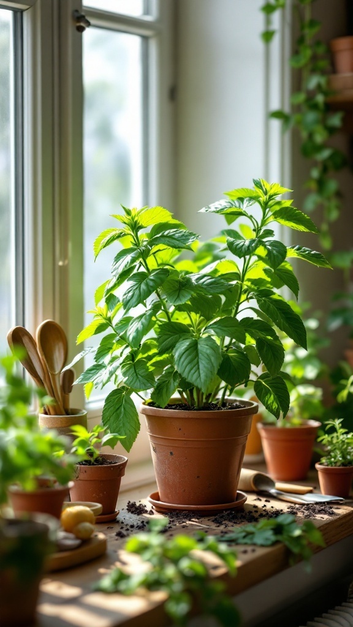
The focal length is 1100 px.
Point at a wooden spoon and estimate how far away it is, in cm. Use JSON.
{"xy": [53, 355], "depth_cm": 179.0}
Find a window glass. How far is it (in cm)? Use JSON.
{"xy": [111, 142], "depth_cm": 206.4}
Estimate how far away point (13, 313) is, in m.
1.847
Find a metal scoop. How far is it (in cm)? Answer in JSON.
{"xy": [296, 498], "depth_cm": 183.8}
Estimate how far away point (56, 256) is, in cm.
187.4
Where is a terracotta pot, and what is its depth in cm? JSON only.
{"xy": [198, 452], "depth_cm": 171.6}
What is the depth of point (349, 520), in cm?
176.8
